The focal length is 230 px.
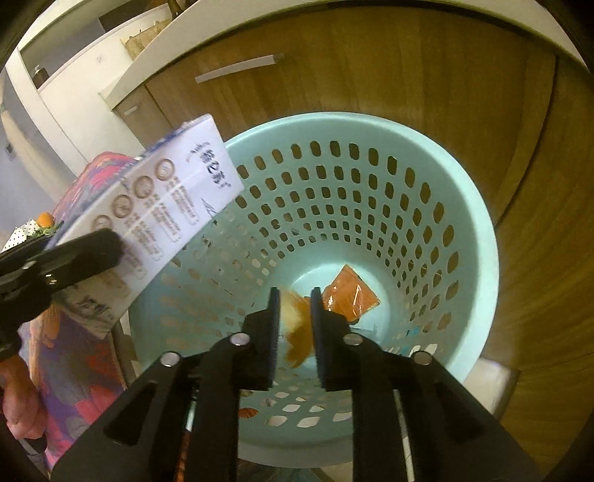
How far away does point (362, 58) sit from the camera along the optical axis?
0.131m

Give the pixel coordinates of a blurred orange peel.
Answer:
(295,326)

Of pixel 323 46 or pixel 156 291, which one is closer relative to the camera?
pixel 323 46

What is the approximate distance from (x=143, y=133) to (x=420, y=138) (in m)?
0.753

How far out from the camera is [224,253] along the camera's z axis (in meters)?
0.267

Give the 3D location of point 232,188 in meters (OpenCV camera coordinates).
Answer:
(-0.037, -0.031, 0.129)

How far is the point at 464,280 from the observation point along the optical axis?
102 millimetres

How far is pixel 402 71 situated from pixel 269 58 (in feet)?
0.388

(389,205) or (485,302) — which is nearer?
(485,302)

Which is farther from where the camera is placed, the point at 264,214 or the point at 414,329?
the point at 264,214

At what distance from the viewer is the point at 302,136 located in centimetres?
21.3

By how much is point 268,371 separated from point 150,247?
0.272 feet

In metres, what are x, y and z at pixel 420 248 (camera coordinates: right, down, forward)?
(0.116, 0.007, 0.191)

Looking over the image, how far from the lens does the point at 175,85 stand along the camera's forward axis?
0.274m

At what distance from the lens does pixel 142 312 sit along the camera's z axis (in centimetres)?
14.2

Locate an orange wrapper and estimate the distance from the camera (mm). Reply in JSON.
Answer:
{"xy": [351, 293], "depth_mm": 345}

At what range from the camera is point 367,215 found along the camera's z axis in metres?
0.263

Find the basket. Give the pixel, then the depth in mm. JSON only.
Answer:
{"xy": [479, 237], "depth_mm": 96}

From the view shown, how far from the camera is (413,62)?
0.360 feet

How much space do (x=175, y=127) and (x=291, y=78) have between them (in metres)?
0.359
